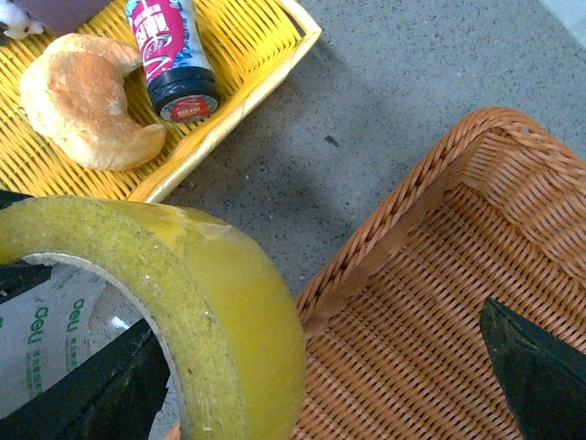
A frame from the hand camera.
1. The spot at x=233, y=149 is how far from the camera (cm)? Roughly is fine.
I'd say 29 centimeters.
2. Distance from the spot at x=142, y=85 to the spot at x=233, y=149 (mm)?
The distance is about 85 millimeters.
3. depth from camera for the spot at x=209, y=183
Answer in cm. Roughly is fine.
It's 29 centimeters away.
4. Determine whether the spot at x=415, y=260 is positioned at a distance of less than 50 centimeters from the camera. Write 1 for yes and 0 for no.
1
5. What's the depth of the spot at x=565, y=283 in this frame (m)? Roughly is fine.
About 0.27 meters from the camera.
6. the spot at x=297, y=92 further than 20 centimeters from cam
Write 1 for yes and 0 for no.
1
